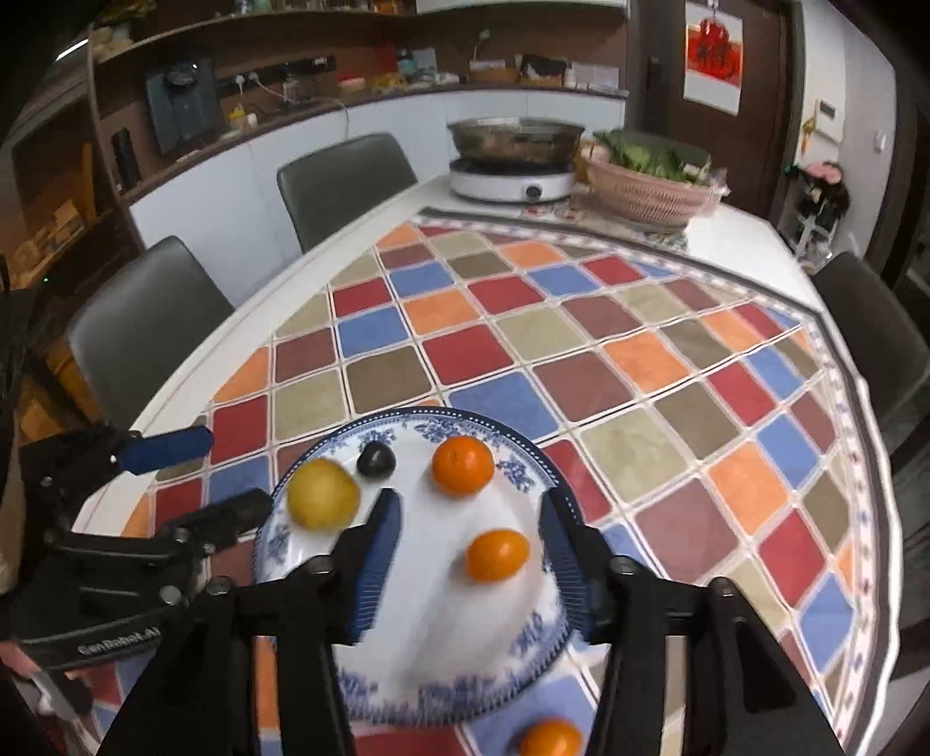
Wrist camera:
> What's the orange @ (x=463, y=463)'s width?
3.9 centimetres
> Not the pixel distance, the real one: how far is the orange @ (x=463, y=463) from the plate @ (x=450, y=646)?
It's about 11.1 centimetres.
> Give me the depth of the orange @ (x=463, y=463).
Somewhere near 21.3 centimetres.
